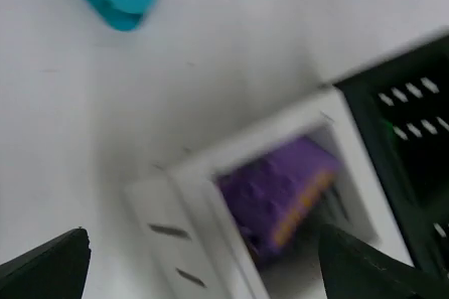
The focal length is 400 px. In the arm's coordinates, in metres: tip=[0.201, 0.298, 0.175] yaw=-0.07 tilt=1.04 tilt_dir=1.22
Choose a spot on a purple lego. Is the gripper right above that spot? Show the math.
Purple lego: pixel (272, 191)
Going straight down, the gripper lands at: (120, 233)
Offset right in the picture ~ 0.057 m
Offset up in the picture ~ 0.021 m
Picture right, in the arm's axes = (cos(yaw), sin(yaw)) = (cos(-0.07), sin(-0.07)) = (0.998, -0.070)
Picture up, in the arm's axes = (-sin(yaw), cos(yaw)) = (0.070, 0.998)
Move = offset right * picture right + offset up * picture up = 0.057 * (0.998, -0.070) + 0.021 * (0.070, 0.998) = (0.058, 0.017) m
Goal = tip + move = (0.201, 0.298) + (0.058, 0.017) = (0.259, 0.315) m
Length of the move = sqrt(0.058**2 + 0.017**2) = 0.060 m
Lined up (within 0.02 m)? 0.060 >= 0.02, so no
